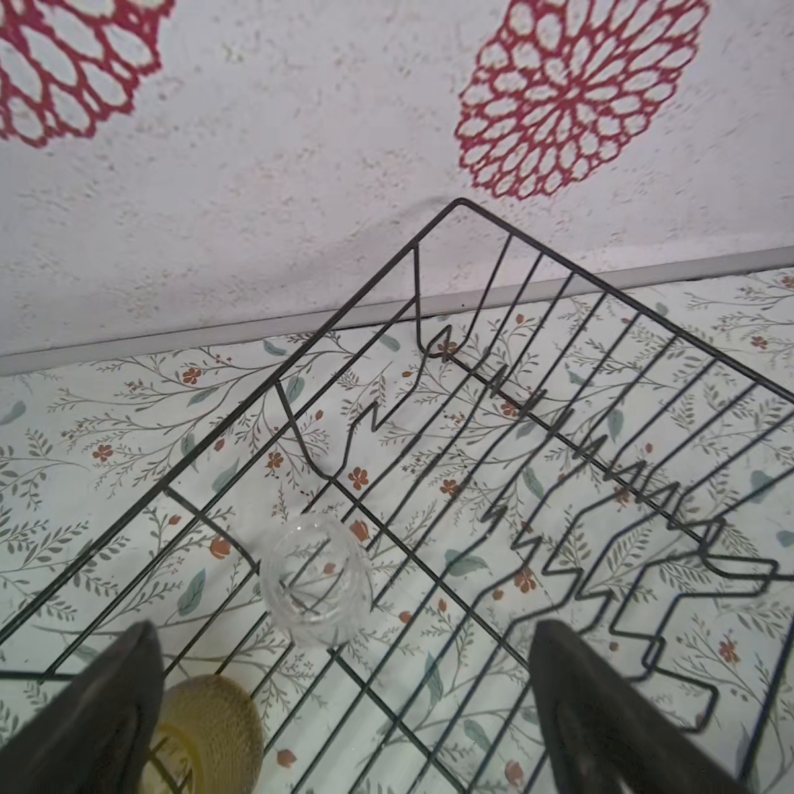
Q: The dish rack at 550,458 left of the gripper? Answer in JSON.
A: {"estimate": false}
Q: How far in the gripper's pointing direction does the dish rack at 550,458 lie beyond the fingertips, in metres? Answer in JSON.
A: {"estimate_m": 0.232}
